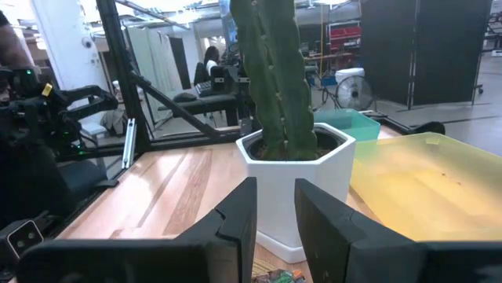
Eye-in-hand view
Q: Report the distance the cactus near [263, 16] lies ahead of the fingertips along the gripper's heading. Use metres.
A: Estimated 0.184 metres.
